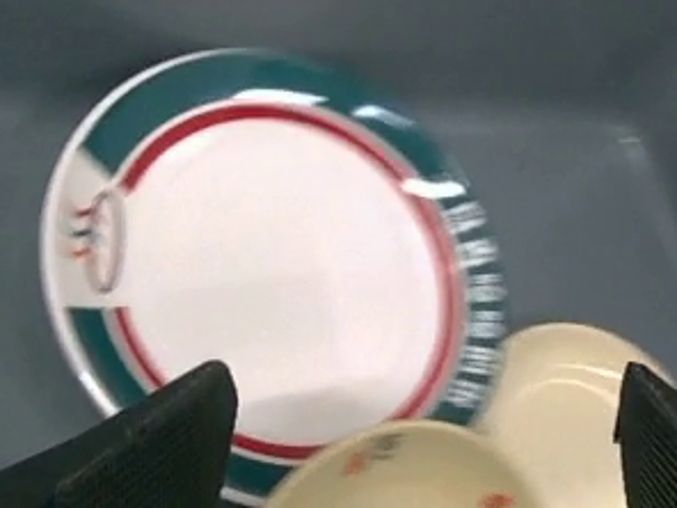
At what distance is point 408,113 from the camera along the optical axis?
460 millimetres

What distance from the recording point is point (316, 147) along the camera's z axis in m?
0.405

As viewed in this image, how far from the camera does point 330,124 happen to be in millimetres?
408

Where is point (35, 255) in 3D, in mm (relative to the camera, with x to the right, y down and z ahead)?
(-115, 1, 362)

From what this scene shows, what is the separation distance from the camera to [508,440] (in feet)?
1.317

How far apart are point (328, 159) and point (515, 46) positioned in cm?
11.6

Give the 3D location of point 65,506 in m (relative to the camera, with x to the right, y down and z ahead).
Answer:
(-0.026, 0.024, 0.090)

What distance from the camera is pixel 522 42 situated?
43.9cm

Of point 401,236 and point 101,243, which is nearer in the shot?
point 101,243

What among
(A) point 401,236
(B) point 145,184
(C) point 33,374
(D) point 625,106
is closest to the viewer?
(C) point 33,374

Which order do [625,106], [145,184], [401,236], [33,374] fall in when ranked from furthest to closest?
[625,106] → [401,236] → [145,184] → [33,374]

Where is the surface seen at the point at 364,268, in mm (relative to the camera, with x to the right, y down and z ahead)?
(12, 7, 395)

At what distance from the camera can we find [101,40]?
36.2 cm

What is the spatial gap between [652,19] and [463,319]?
7.60 inches

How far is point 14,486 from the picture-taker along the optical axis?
0.314 ft

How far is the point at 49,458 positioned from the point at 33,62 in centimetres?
28.7

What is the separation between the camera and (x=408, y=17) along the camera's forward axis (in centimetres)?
39.8

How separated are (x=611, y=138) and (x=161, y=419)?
0.451 meters

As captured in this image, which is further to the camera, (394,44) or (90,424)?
(394,44)

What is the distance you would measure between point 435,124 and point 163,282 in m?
0.176

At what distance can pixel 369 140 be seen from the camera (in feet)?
1.351

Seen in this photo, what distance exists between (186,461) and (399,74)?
33.7cm

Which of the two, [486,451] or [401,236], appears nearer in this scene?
[486,451]
